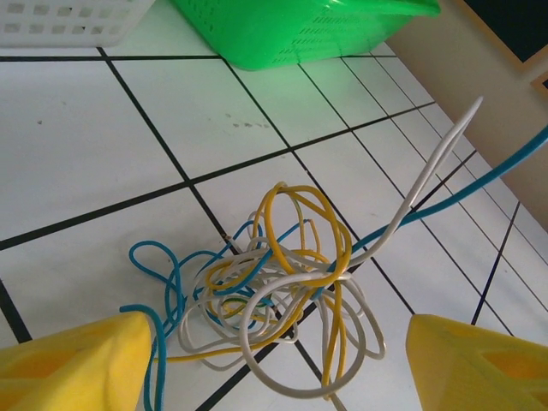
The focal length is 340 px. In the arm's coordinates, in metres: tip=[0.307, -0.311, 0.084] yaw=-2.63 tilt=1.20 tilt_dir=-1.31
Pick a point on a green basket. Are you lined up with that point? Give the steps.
Green basket: pixel (258, 34)
Spot straight below the gripper: (183, 380)
Offset right in the picture ≈ 0.001 m
Offset up in the picture ≈ 0.224 m
Picture right, in the arm's axes = (cos(yaw), sin(yaw)) = (cos(-2.63), sin(-2.63)) = (-0.872, -0.490)
Picture up, in the arm's axes = (-sin(yaw), cos(yaw)) = (0.490, -0.872)
Move = offset right × picture right + offset up × picture up = 0.001 × (-0.872, -0.490) + 0.224 × (0.490, -0.872) = (0.109, -0.196) m
New position = tip + move = (0.307, -0.311) + (0.109, -0.196) = (0.416, -0.507) m
Distance to move = √(0.109² + (-0.196)²) = 0.224 m
Lined up (within 0.02 m)? 0.224 ≥ 0.02, so no
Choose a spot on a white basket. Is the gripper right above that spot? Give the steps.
White basket: pixel (31, 23)
Spot straight below the gripper: (183, 380)
Offset right in the picture ≈ -0.114 m
Offset up in the picture ≈ 0.143 m
Picture right, in the arm's axes = (cos(yaw), sin(yaw)) = (cos(-2.63), sin(-2.63)) = (-0.872, -0.490)
Picture up, in the arm's axes = (-sin(yaw), cos(yaw)) = (0.490, -0.872)
Move = offset right × picture right + offset up × picture up = -0.114 × (-0.872, -0.490) + 0.143 × (0.490, -0.872) = (0.169, -0.069) m
New position = tip + move = (0.307, -0.311) + (0.169, -0.069) = (0.476, -0.380) m
Distance to move = √(0.169² + (-0.069)²) = 0.183 m
Lined up (within 0.02 m)? 0.183 ≥ 0.02, so no
